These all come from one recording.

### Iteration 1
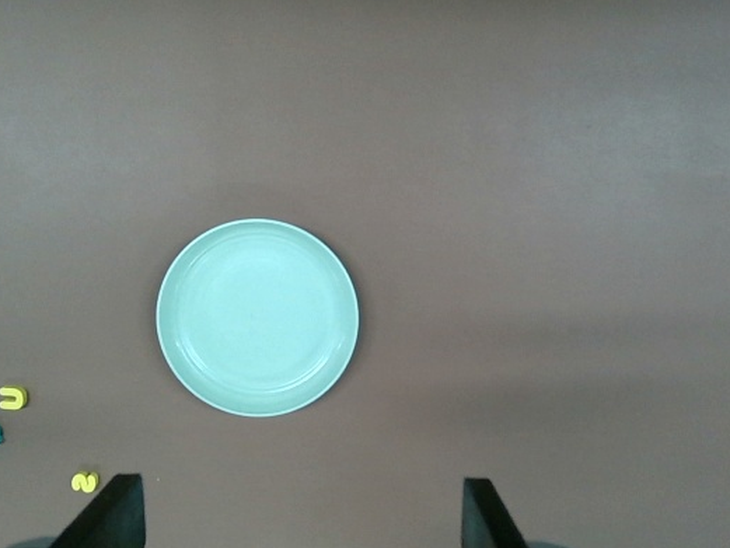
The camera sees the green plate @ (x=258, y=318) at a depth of 555 millimeters.

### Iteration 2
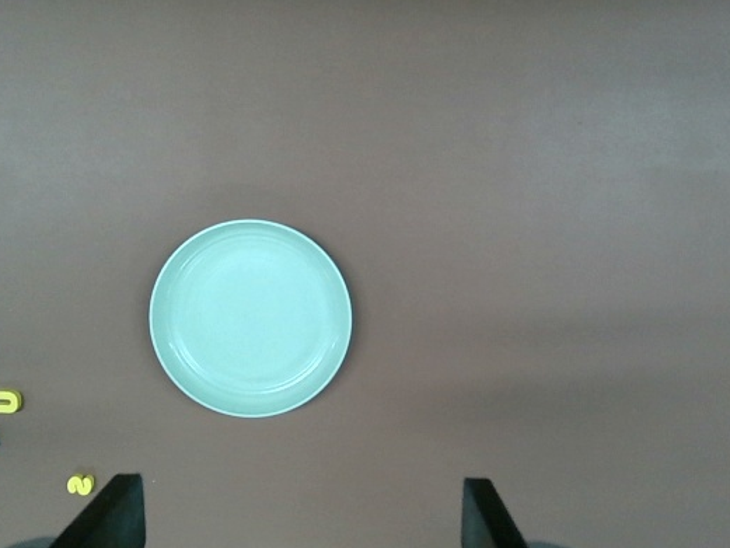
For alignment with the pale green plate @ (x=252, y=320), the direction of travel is left.

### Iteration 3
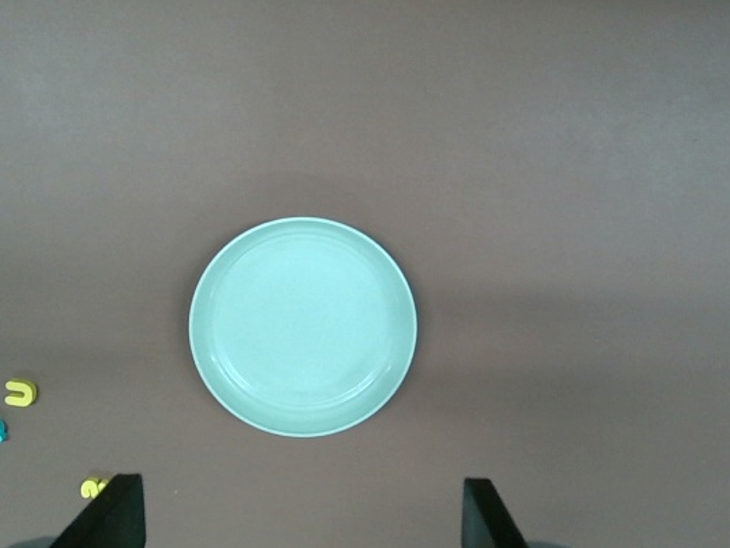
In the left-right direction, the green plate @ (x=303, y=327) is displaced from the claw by 23 millimeters to the left.
